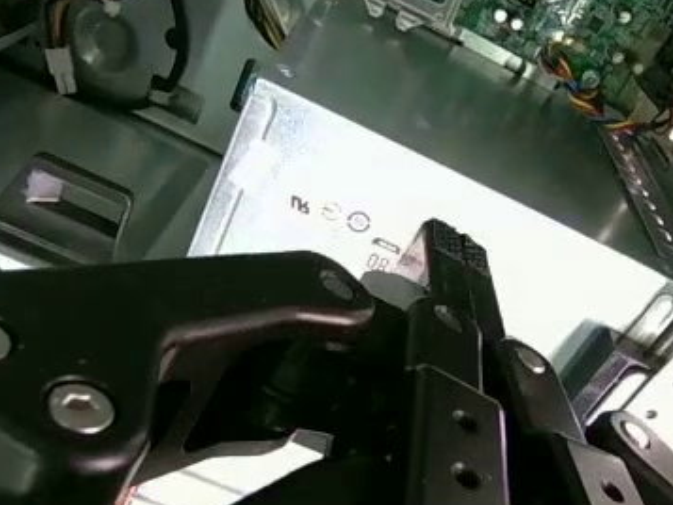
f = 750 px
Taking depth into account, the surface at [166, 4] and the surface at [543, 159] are 18.8 cm apart.
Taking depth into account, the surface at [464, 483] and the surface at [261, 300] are 3.8 cm apart.
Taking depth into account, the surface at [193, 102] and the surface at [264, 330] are 27.8 cm apart.
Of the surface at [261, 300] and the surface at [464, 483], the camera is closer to the surface at [464, 483].
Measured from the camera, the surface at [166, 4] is 34.2 cm away.
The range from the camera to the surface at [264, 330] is 10.1 cm.
